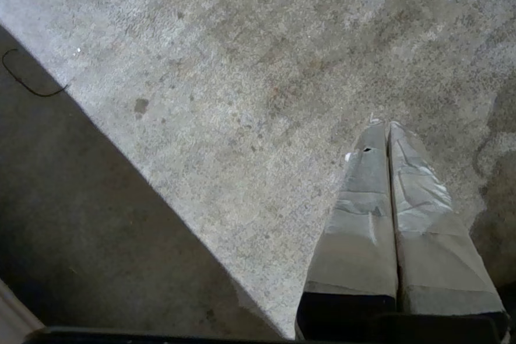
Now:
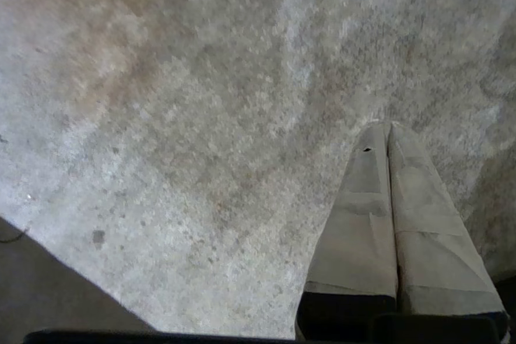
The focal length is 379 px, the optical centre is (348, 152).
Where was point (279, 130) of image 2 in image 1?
[354, 21]
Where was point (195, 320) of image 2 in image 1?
[223, 212]
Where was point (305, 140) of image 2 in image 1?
[377, 36]
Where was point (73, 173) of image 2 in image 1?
[131, 33]
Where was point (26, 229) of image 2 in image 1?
[67, 85]
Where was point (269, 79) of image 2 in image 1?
out of view
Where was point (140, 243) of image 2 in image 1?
[184, 119]
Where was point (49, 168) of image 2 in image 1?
[107, 24]
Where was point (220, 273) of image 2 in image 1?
[260, 164]
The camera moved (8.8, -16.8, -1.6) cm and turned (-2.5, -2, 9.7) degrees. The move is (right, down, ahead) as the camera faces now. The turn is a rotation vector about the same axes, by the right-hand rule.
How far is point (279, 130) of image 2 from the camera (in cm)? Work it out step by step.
Same point in image 1: (354, 21)
Lens distortion: small
Without the rotation = (354, 21) rotated by (2.5, 2, -9.7) degrees = (343, 2)
Shift in y = 2 - 130 = -128 px
Pixels from centre = 2 - 152 = -150 px
Depth = (focal length * move down - pixels from centre * move ahead) / shift = (379 * (-16.8) - (-150) * (-1.6)) / (-128) = (-6367.2 - 240) / (-128) = -6607.2 / (-128) = 51.6 cm
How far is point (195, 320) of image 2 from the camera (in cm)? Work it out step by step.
Same point in image 1: (223, 212)
Lens distortion: small
Without the rotation = (223, 212) rotated by (2.5, 2, -9.7) degrees = (249, 213)
Shift in y = 213 - 320 = -107 px
Pixels from centre = 213 - 152 = 61 px
Depth = (focal length * move down - pixels from centre * move ahead) / shift = (379 * (-16.8) - 61 * (-1.6)) / (-107) = (-6367.2 - (-97.6)) / (-107) = -6269.6 / (-107) = 58.6 cm
